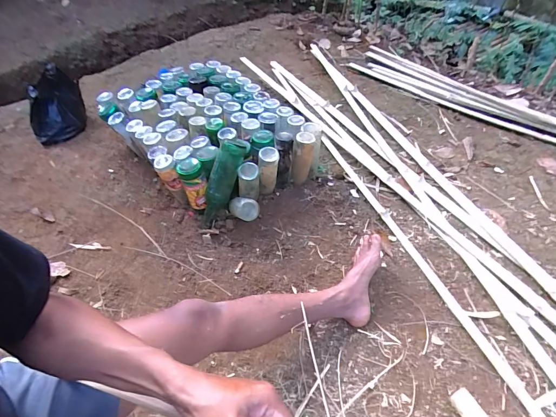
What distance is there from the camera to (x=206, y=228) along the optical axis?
101.2cm

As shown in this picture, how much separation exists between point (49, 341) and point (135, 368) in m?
0.100

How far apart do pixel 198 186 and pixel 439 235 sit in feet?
2.416

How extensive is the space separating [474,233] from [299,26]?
1847mm

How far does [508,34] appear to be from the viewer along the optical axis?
207.0 cm

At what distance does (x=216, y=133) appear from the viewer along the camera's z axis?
3.517ft

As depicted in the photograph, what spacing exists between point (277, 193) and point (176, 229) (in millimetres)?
340

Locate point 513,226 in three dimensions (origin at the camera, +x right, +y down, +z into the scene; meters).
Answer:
(0.738, 0.057, 1.049)

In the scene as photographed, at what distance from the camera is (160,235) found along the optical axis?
1058mm

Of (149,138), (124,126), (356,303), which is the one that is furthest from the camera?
(124,126)

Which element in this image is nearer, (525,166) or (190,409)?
(190,409)

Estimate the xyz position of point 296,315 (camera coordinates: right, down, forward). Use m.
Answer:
(0.040, 0.237, 0.740)

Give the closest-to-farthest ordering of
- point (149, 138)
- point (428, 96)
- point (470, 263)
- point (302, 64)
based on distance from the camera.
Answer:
point (470, 263)
point (149, 138)
point (428, 96)
point (302, 64)

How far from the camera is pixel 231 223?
3.351 feet

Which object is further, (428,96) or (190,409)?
(428,96)

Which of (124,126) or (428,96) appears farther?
(428,96)

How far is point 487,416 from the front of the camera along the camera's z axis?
0.707 metres

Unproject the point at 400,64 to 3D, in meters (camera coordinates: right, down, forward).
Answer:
(0.641, -0.757, 1.752)

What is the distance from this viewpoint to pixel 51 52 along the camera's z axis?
2236mm

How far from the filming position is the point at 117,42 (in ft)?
7.935

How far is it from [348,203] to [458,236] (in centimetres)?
34.5

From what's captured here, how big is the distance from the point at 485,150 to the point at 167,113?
1201mm

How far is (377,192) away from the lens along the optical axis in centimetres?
115.0
